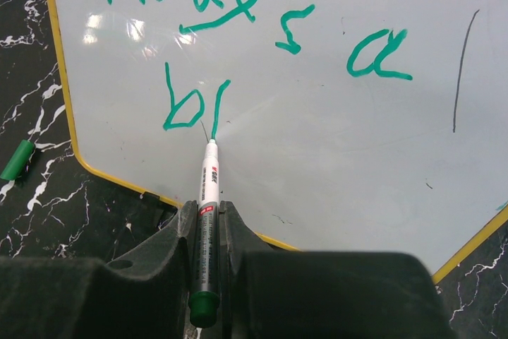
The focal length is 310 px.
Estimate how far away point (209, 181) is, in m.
0.160
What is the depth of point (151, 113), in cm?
21.3
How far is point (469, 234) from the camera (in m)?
0.181
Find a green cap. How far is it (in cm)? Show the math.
Pixel: (17, 159)
Opposite edges: (7, 180), (30, 141)
Apparent size = √((30 − 7)² + (180 − 141)²) = 45 px
Actual size ≈ 4.2 cm
Distance from the camera = focal length × actual size ÷ apparent size = 310 × 4.2 ÷ 45 = 28.9 cm
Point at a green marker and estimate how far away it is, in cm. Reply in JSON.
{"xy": [210, 169], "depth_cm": 17.0}
